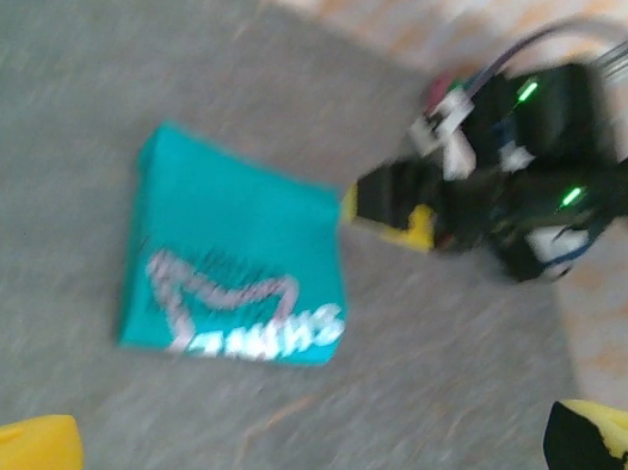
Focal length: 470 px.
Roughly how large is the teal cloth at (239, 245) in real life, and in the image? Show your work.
Physical size ≈ 20.3 cm
Endpoints: (131, 233), (338, 257)
Apparent size = √((338 - 131)² + (257 - 233)²) = 208 px
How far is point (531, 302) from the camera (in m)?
0.74
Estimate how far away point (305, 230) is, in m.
0.48
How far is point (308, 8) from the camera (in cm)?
64.6
